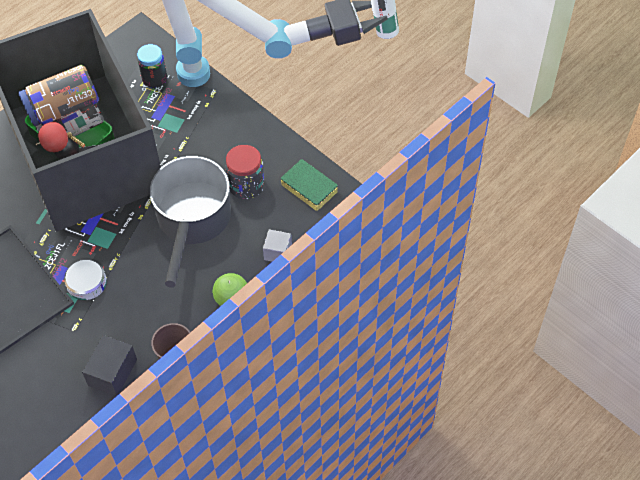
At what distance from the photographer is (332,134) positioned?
148.98 inches

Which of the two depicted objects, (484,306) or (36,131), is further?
(484,306)

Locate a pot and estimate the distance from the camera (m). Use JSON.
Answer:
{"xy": [190, 204], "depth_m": 2.509}

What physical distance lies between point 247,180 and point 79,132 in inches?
15.93

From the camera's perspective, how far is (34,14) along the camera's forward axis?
4094 mm

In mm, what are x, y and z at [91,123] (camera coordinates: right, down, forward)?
(-511, -261, 2521)

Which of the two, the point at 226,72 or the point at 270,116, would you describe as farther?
the point at 226,72

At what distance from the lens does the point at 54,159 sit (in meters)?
2.580

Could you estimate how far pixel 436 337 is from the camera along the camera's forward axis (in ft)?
8.736

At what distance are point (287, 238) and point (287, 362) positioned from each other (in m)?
0.446

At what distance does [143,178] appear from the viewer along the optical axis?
246.9cm

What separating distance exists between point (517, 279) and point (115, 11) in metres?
1.768

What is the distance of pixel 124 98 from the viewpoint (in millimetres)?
2524

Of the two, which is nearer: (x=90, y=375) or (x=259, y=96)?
(x=90, y=375)

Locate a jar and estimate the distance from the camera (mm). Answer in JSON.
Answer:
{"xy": [152, 66], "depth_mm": 2625}

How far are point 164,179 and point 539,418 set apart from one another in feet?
4.549

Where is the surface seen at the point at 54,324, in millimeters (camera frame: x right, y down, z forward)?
(-556, 177, 2358)

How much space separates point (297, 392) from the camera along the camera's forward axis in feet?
7.084

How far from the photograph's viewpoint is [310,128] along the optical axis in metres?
3.799
